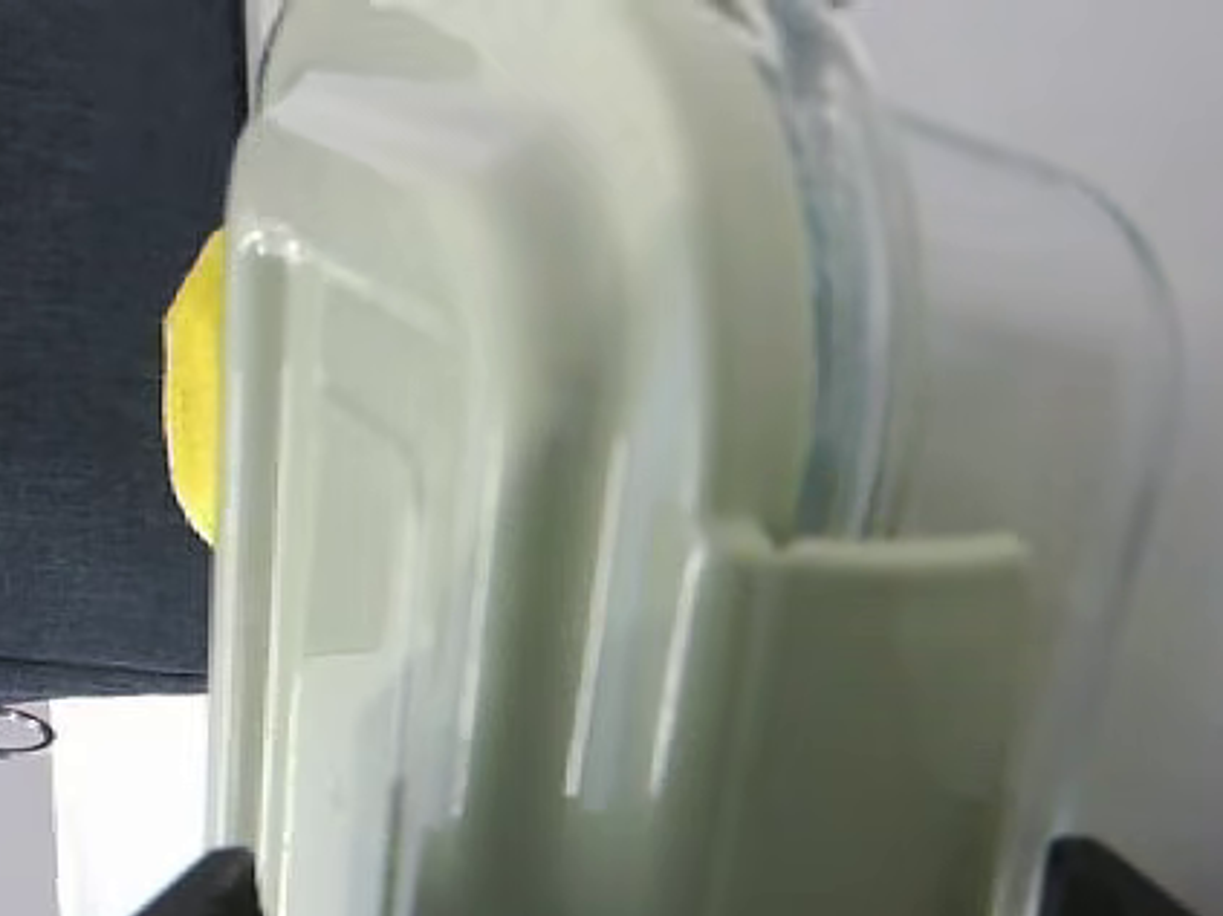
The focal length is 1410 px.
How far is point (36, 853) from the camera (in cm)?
103.7
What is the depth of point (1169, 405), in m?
0.117
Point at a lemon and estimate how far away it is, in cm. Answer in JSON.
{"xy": [189, 420], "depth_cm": 25.8}
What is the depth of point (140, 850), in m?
0.561
